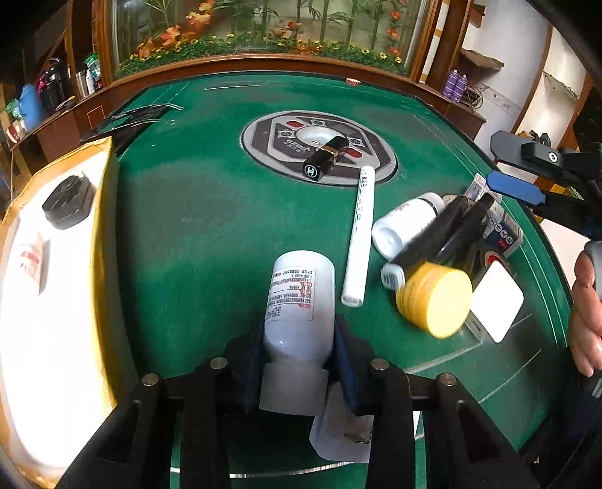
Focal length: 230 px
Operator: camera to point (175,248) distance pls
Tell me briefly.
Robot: Somewhere near 14.9 cm.
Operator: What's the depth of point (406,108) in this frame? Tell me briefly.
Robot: Somewhere near 42.6 cm.
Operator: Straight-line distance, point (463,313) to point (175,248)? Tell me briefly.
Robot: Close to 19.3 cm.
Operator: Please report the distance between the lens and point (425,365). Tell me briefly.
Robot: About 12.2 cm.
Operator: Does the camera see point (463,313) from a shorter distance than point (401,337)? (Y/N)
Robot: Y.
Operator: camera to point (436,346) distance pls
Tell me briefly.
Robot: Close to 12.9 cm.
